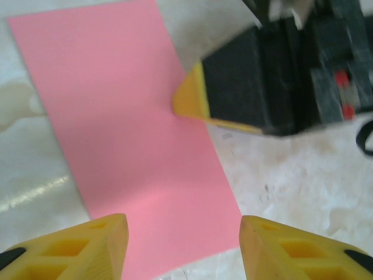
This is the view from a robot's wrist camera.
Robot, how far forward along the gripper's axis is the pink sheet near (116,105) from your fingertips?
Approximately 8.9 centimeters.
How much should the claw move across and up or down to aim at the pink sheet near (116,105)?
Left: 4.9 centimeters, then up: 2.3 centimeters.
